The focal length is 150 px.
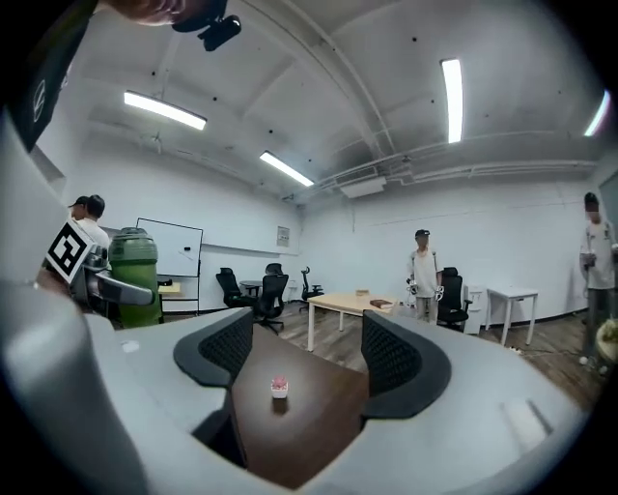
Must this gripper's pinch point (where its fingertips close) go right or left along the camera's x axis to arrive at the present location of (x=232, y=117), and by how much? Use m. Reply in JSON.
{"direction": "left", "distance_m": 1.246}

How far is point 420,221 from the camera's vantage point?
2561 millimetres

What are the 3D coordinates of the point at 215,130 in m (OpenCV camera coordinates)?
(-1.659, -2.016, 2.011)

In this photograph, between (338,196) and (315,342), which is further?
(338,196)

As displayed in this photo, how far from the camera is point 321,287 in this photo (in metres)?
3.927

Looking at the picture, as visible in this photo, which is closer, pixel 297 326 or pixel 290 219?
pixel 297 326

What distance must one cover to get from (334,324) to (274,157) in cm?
334.0

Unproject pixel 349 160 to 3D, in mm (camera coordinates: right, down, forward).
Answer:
(950, -1841, 3006)

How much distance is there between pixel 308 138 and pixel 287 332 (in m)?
3.609

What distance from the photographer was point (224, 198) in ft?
9.981

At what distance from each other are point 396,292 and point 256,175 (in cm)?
423.5

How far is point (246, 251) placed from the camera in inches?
135.92

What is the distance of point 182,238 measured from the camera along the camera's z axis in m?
2.211

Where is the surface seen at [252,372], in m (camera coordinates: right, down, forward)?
(-0.221, 0.533, 0.452)

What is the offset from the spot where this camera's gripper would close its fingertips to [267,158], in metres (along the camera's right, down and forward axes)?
(-0.632, -1.404, 2.046)

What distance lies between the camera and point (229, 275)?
2958mm

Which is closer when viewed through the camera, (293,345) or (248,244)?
(293,345)

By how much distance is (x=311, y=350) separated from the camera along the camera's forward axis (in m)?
1.800

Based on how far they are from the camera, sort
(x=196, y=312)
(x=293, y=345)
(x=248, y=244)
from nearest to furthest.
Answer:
(x=293, y=345)
(x=196, y=312)
(x=248, y=244)

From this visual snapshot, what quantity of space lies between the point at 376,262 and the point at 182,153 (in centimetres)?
480.6

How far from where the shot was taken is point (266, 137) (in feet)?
7.836

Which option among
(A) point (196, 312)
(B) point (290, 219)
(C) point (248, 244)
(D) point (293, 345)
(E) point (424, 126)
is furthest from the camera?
(B) point (290, 219)

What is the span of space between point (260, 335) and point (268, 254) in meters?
3.245

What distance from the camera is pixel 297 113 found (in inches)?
76.05

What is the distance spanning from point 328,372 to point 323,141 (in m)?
3.229

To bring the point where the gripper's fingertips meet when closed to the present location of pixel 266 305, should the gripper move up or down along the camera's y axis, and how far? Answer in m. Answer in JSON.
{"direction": "down", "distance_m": 0.970}

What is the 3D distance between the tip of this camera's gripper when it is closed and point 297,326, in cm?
302.1
